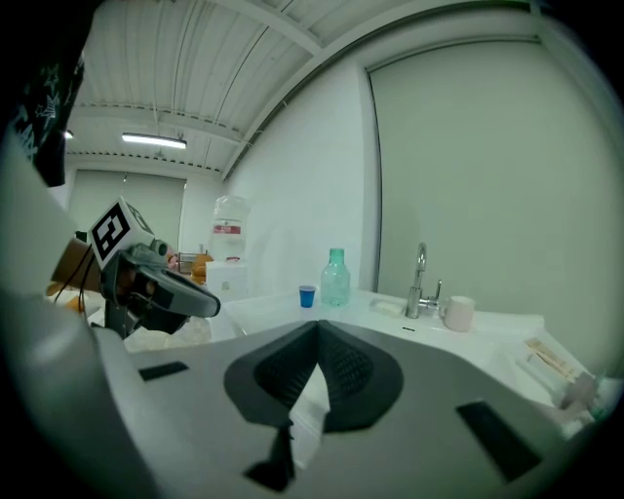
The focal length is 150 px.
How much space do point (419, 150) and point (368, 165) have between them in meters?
0.287

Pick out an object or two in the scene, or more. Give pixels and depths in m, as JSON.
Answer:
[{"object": "cup", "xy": [306, 295], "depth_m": 0.551}]

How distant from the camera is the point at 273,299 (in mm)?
577

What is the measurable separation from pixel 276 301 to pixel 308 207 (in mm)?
620

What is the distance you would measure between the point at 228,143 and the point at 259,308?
328.4cm

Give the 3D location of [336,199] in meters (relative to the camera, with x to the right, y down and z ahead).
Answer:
(0.115, -0.259, 0.772)

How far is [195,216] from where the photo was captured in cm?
312.4

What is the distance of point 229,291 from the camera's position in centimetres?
91.2

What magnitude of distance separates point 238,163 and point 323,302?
3418 mm

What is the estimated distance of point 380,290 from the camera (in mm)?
709

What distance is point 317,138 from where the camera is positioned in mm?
913

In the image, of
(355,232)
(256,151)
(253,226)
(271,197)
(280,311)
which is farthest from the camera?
(256,151)

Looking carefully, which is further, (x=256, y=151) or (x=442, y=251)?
(x=256, y=151)

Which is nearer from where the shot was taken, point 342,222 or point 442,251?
point 442,251

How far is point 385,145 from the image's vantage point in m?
0.710

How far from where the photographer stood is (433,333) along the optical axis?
0.329 m

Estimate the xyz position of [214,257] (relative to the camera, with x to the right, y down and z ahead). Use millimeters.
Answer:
(-715, 77, 926)

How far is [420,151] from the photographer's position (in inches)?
22.53
